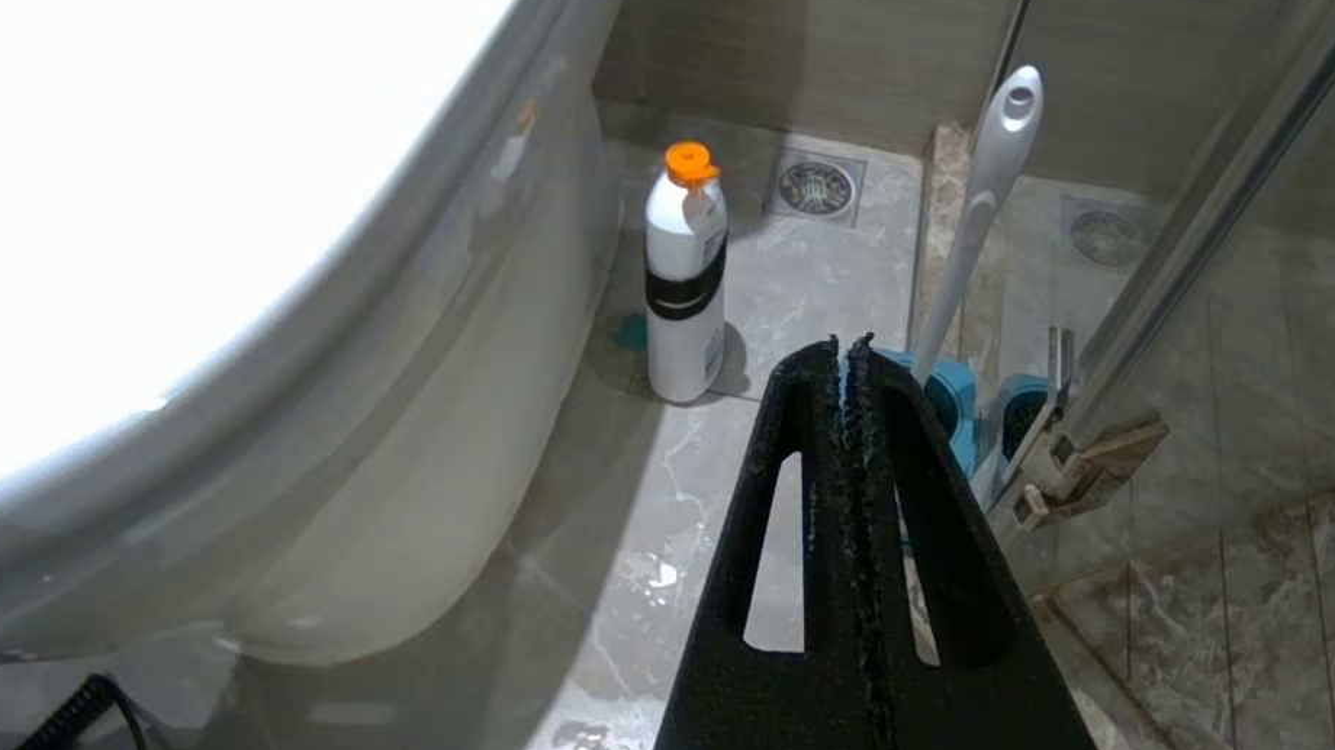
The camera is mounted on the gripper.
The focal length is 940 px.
The real-world width of the white bottle is close to 5.6 cm.
The actual distance between the toilet brush and the white bottle is close to 25.9 cm.
